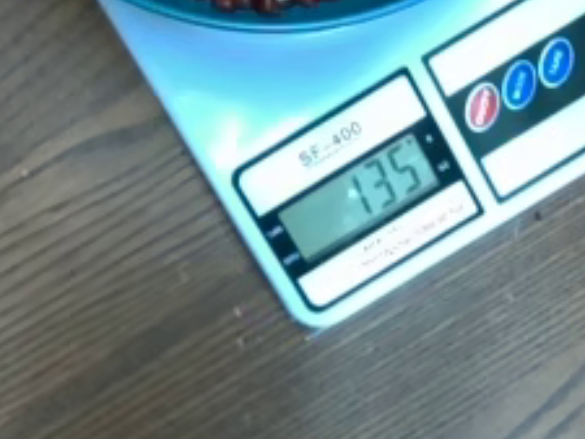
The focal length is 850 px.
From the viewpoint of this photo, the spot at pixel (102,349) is 30.0 centimetres away.
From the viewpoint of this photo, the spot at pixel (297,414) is 30.2 centimetres away.
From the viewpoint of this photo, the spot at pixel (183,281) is 30.1 centimetres away.
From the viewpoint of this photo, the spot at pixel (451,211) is 28.9 centimetres away.
